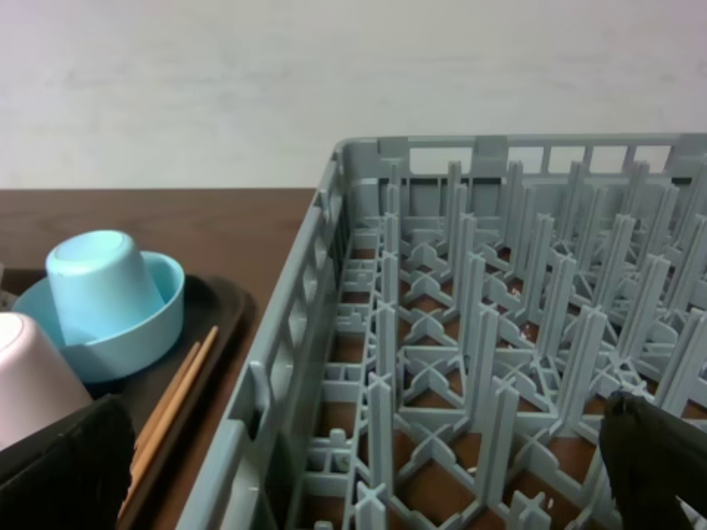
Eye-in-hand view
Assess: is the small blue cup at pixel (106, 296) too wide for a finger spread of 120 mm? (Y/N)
N.

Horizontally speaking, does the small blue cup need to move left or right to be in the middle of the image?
Right.

